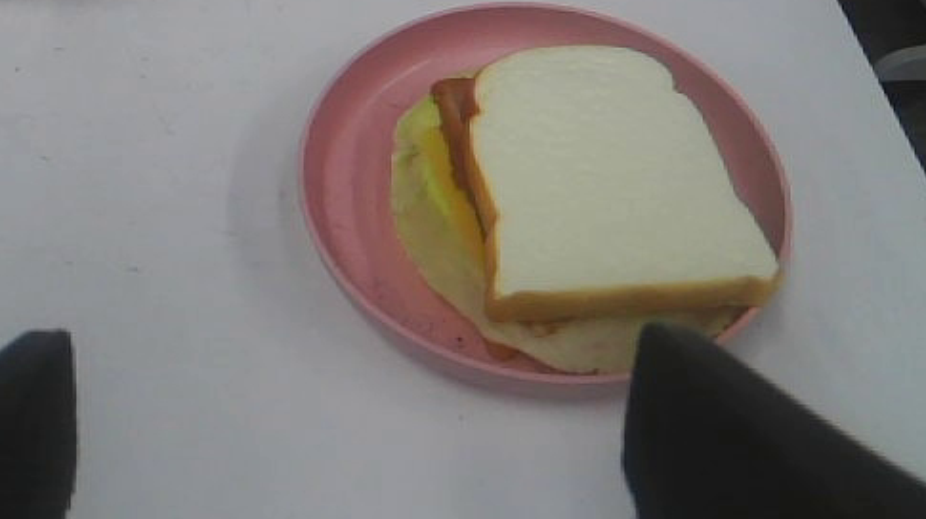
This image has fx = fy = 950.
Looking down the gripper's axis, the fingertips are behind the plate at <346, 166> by 0.309 m.
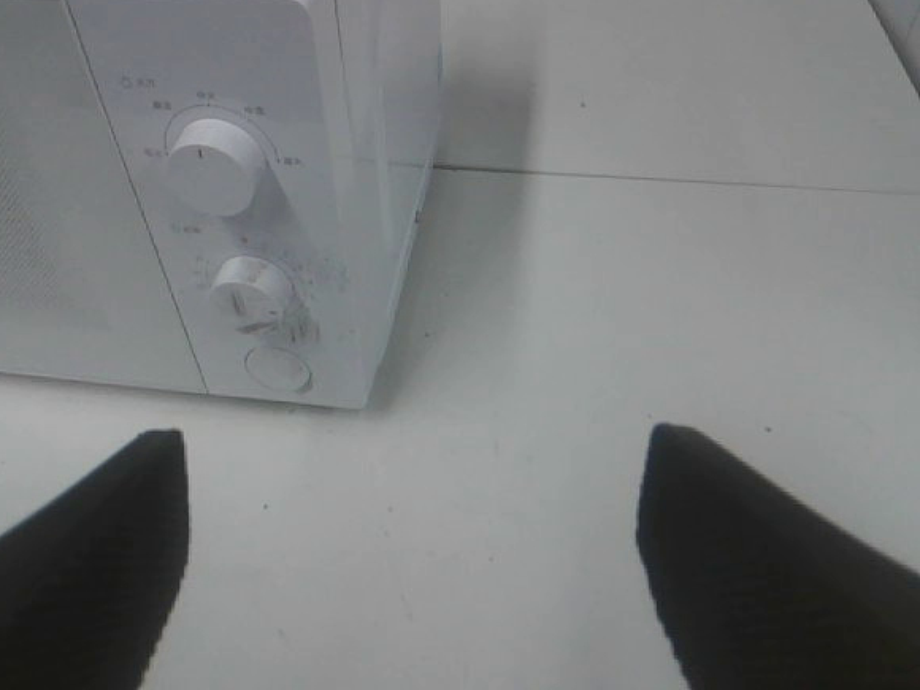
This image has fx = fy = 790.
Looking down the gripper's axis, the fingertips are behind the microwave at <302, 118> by 0.211 m.
